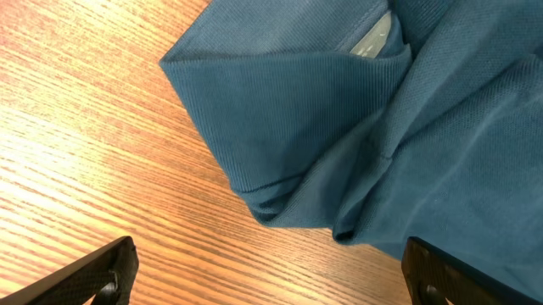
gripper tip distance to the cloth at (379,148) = 10 centimeters
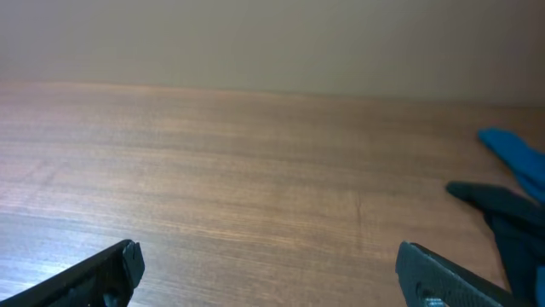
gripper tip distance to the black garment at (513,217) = 37 centimeters
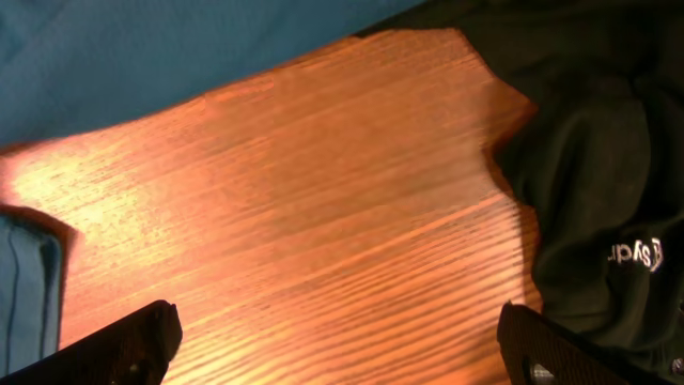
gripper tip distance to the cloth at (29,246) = 23 centimeters
